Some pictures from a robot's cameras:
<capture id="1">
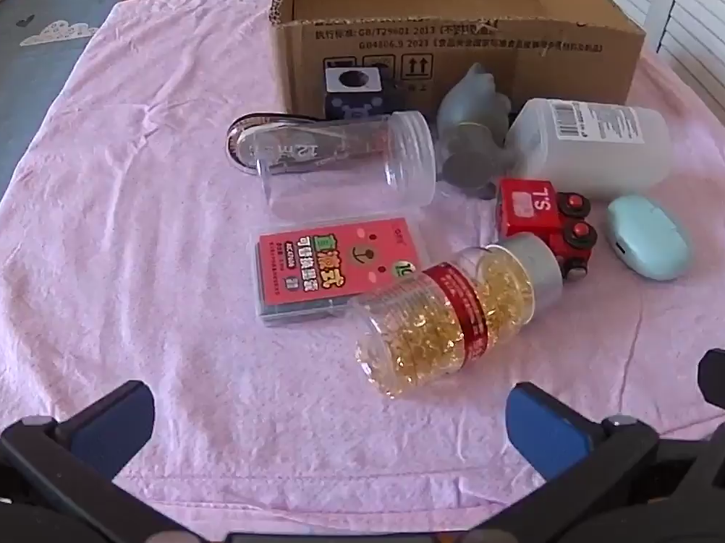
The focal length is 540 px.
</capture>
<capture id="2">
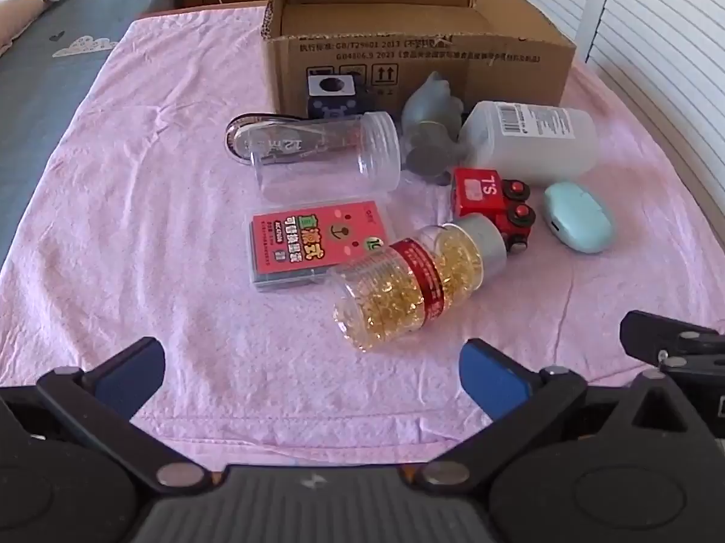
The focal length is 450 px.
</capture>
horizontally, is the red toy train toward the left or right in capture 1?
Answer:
right
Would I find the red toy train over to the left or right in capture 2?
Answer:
right
